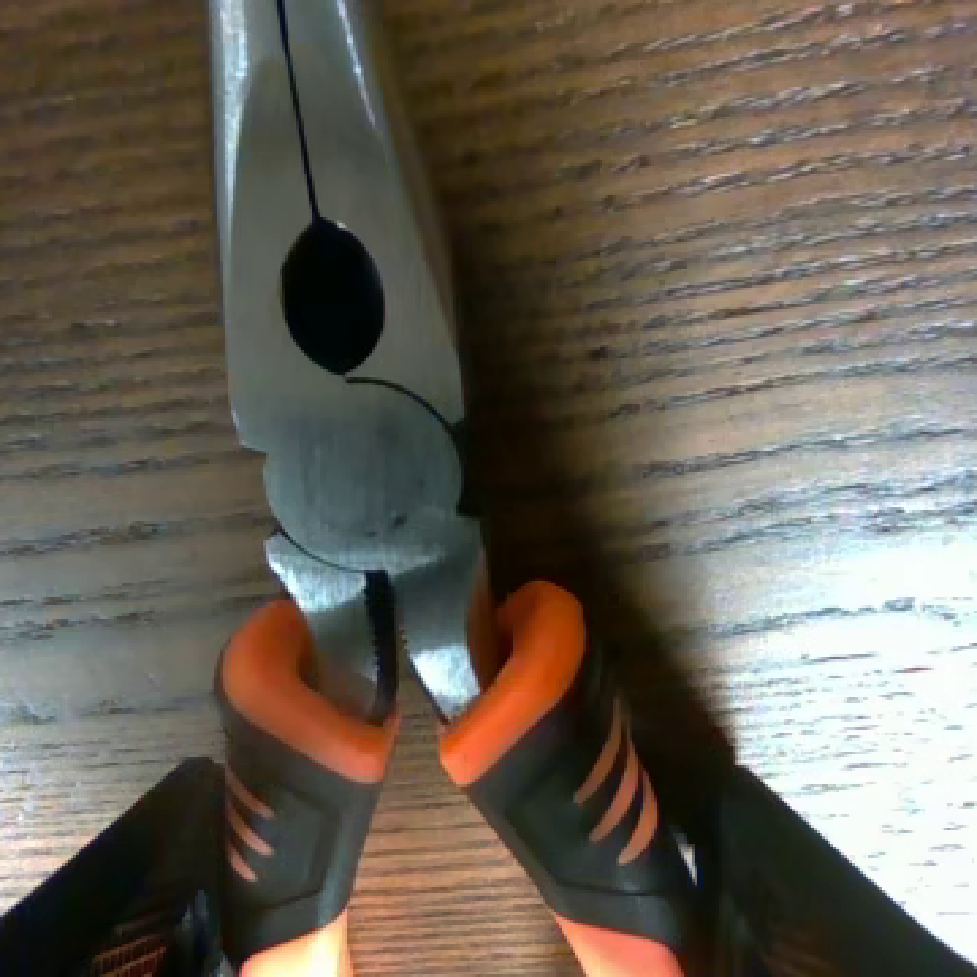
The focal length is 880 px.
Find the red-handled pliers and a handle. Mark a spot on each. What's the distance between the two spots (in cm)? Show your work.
Red-handled pliers: pixel (340, 316), depth ≈ 7.2 cm
Handle: pixel (538, 755), depth ≈ 7.8 cm
Gap across the image ≈ 4.1 cm
Depth gap = 7.8 - 7.2 = 0.6 cm
Total distance = √(gap across the image² + depth gap²) = √(4.1² + 0.6²) = 4.1 cm
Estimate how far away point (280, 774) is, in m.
0.08
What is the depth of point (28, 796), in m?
0.10
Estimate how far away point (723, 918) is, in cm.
8.5
